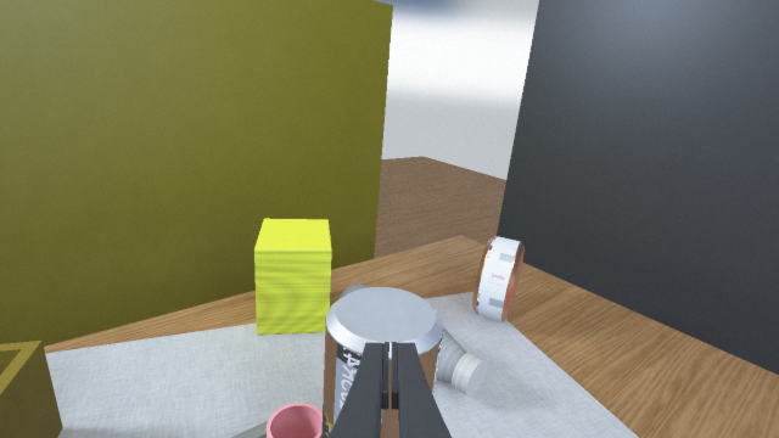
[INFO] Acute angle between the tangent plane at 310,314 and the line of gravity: 0°
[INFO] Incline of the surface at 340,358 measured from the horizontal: 90°
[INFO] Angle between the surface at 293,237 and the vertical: 90°
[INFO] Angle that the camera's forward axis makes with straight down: 71°
